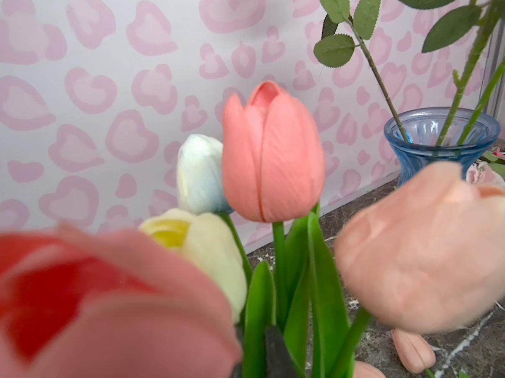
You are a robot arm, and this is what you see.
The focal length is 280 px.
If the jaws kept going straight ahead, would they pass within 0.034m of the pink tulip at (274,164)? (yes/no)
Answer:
No
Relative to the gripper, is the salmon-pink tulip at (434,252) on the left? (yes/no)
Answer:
No
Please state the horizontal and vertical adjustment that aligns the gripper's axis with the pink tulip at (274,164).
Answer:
Right: 0.006m / up: 0.054m
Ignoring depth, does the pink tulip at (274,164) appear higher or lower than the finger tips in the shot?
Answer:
Higher
